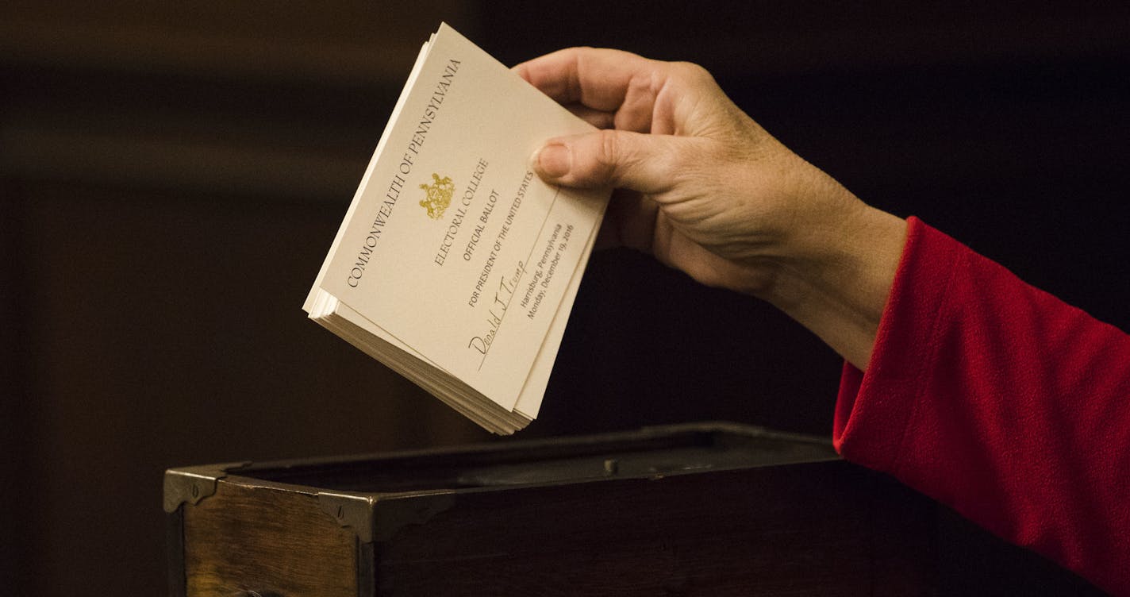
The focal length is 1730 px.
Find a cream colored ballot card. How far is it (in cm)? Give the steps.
Position in the image: (466, 221)
Opposite edges: (463, 381), (470, 42)
Size in the image = sqrt((470 - 463)^2 + (381 - 42)^2) = 339 px
Real size: about 14.5 cm
Depth = focal length * real size / size in the image = 1730 * 14.5 / 339 = 74.0 cm
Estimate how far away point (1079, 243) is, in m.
1.037
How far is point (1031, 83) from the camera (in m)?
1.050
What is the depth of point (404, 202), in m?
0.721
